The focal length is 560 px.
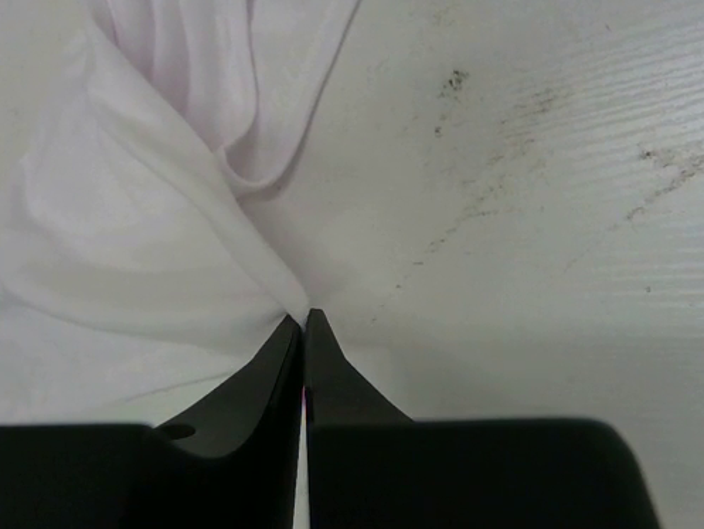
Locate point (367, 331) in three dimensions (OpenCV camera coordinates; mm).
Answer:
(6, 26, 221)

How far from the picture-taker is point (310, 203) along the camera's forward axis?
231 mm

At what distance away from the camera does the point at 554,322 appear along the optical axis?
188 mm

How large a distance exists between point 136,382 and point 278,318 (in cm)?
10.2

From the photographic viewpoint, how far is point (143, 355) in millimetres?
278

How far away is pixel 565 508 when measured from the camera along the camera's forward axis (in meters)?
0.031

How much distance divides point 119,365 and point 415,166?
0.188 meters

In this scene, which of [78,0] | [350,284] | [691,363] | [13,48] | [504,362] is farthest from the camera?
[13,48]

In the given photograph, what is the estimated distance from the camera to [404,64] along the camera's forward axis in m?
0.211

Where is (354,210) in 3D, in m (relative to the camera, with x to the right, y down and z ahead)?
(0.001, -0.021, 0.222)

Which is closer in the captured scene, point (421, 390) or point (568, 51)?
point (568, 51)

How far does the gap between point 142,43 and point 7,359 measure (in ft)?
0.700

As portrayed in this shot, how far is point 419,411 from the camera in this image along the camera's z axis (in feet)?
0.693

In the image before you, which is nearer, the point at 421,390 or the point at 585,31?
the point at 585,31

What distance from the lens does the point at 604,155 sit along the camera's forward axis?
18.0 cm

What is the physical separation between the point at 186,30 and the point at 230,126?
0.052 m

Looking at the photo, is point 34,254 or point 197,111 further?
point 34,254

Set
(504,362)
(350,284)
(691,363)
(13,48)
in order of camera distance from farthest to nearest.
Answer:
(13,48), (350,284), (504,362), (691,363)

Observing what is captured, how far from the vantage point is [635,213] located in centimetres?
17.6

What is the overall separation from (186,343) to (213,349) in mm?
16

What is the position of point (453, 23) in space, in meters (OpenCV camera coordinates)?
(0.037, -0.087, 0.201)

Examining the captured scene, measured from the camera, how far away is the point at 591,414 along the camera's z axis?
184 millimetres
